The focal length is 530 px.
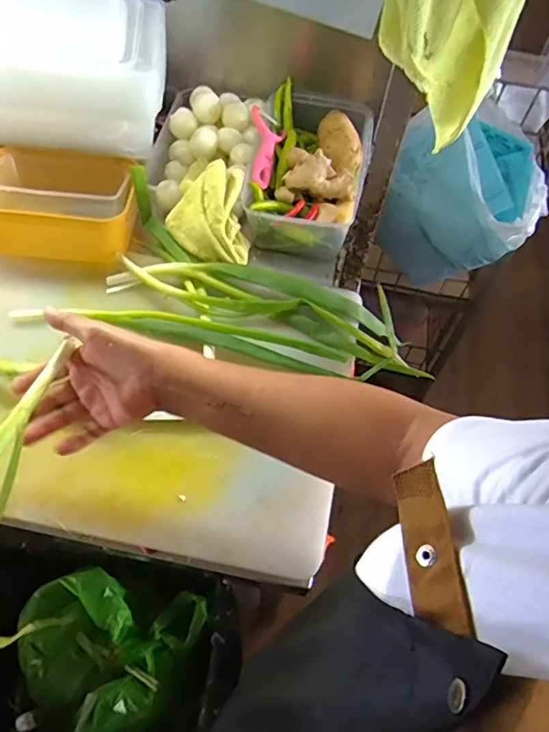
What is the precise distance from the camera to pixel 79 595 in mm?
804

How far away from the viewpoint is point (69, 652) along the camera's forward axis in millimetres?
790

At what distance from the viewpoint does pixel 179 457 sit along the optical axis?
0.568 metres

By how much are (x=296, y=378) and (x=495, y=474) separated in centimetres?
18.1

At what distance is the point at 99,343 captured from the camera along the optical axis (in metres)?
0.461

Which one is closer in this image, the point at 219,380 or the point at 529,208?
the point at 219,380

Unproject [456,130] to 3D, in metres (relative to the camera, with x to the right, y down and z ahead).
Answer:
(0.167, -0.216, 0.487)

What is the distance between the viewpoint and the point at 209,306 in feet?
2.134

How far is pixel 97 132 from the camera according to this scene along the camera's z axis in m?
0.727

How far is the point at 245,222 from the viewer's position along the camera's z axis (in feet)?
2.338

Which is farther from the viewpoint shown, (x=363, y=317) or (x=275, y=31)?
(x=275, y=31)

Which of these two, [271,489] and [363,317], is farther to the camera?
[363,317]

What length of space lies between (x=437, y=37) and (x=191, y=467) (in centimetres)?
43.9

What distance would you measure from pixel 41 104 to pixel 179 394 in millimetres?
477

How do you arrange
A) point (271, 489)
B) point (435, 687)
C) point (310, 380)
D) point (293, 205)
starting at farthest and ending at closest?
1. point (293, 205)
2. point (271, 489)
3. point (310, 380)
4. point (435, 687)

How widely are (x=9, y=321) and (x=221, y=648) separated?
1.720 ft

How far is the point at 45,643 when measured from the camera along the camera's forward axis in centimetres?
78.4

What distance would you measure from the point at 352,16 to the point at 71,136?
46.4cm

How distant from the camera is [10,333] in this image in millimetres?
640

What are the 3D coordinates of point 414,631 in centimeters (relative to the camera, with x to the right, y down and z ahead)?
(6.1, 11.6, 22.7)

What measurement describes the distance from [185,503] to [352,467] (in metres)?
0.208

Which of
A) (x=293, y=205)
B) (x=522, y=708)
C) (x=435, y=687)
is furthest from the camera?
(x=293, y=205)

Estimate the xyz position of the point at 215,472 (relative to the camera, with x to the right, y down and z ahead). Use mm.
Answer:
(-62, 114, 563)
